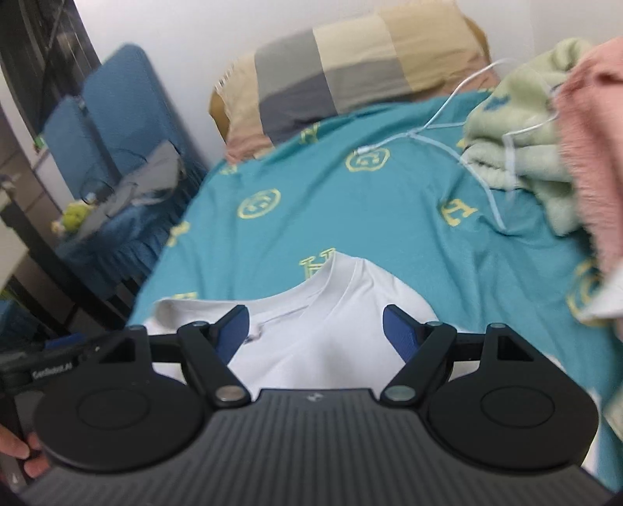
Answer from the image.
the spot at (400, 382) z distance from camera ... 61 mm
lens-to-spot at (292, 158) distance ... 481 mm
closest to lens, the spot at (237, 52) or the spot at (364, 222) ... The spot at (364, 222)
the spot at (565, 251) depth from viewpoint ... 190 mm
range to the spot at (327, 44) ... 513 mm
